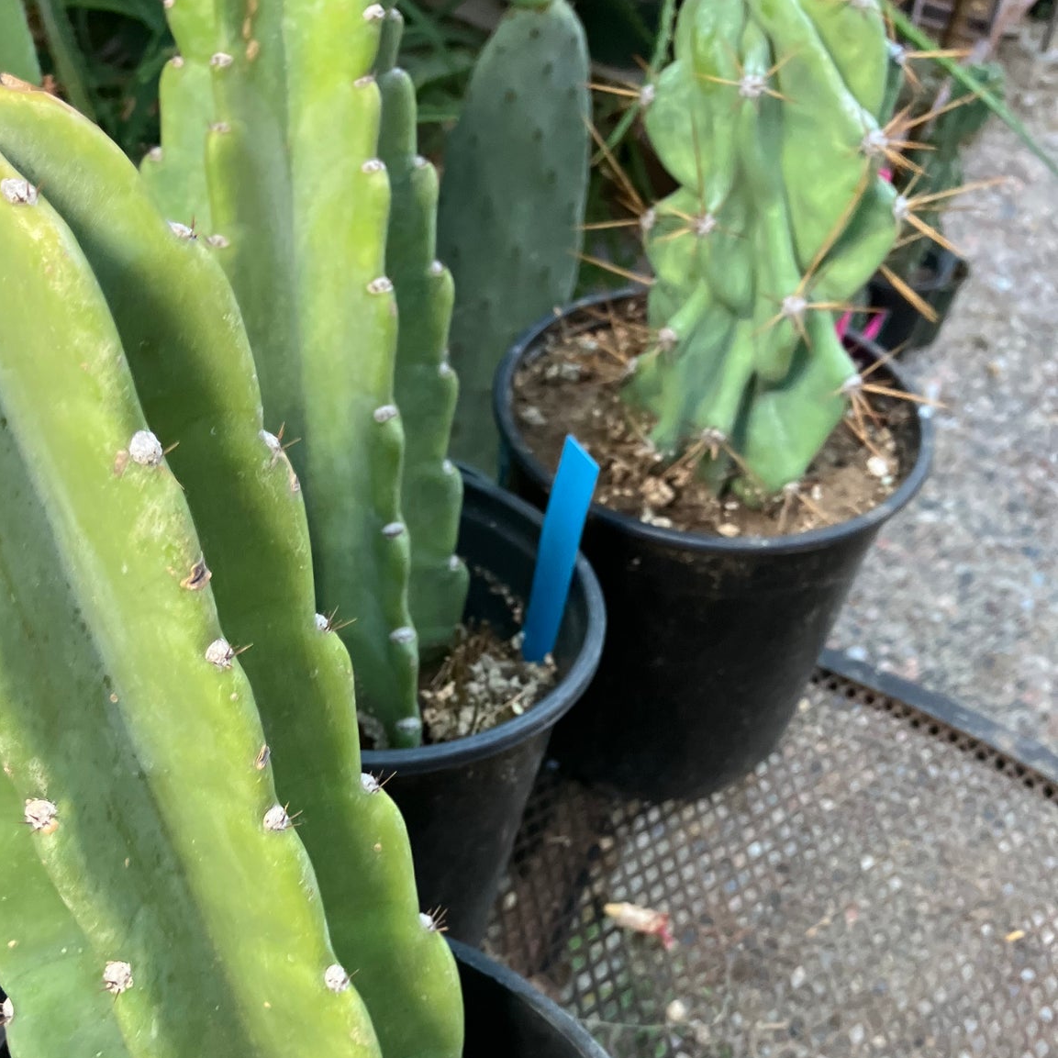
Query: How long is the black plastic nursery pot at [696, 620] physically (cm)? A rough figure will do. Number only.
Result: 19
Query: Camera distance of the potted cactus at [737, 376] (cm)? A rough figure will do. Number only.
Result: 59
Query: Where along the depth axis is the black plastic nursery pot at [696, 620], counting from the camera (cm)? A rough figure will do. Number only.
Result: 62
